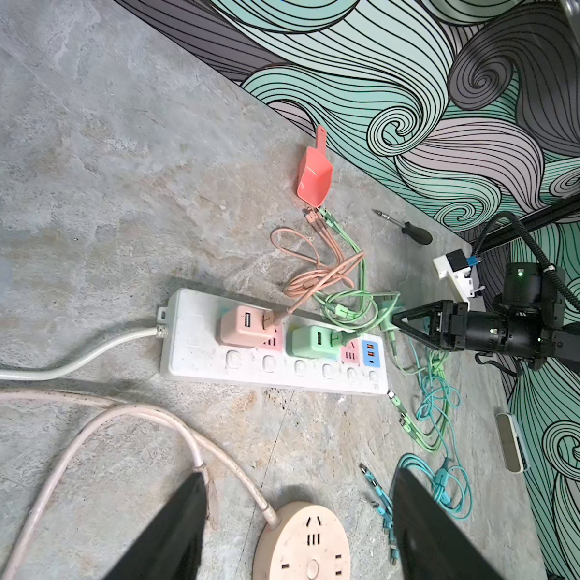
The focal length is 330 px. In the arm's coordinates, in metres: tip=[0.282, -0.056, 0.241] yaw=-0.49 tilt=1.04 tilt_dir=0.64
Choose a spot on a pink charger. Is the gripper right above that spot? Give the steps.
Pink charger: at (245, 326)
Spot straight below the gripper: (126, 470)
Offset right in the picture ≈ 0.059 m
Offset up in the picture ≈ 0.105 m
Picture right, in the arm's axes = (cos(yaw), sin(yaw)) = (cos(-0.49), sin(-0.49)) = (0.882, -0.471)
Picture up, in the arm's axes = (-sin(yaw), cos(yaw)) = (0.471, 0.882)
Move = offset right × picture right + offset up × picture up = 0.059 × (0.882, -0.471) + 0.105 × (0.471, 0.882) = (0.101, 0.065) m
New position = tip + move = (0.282, -0.056) + (0.101, 0.065) = (0.383, 0.009) m
Length of the move = √(0.101² + 0.065²) = 0.120 m
Lined up (within 0.02 m)? 0.120 ≥ 0.02, so no
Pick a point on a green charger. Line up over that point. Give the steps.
Green charger: at (313, 341)
Spot straight below the gripper: (126, 470)
Offset right in the picture ≈ 0.138 m
Offset up in the picture ≈ 0.109 m
Picture right, in the arm's axes = (cos(yaw), sin(yaw)) = (cos(-0.49), sin(-0.49)) = (0.882, -0.471)
Picture up, in the arm's axes = (-sin(yaw), cos(yaw)) = (0.471, 0.882)
Move = offset right × picture right + offset up × picture up = 0.138 × (0.882, -0.471) + 0.109 × (0.471, 0.882) = (0.173, 0.031) m
New position = tip + move = (0.282, -0.056) + (0.173, 0.031) = (0.455, -0.025) m
Length of the move = √(0.173² + 0.031²) = 0.176 m
Lined up before the move (within 0.02 m)? 0.176 ≥ 0.02, so no
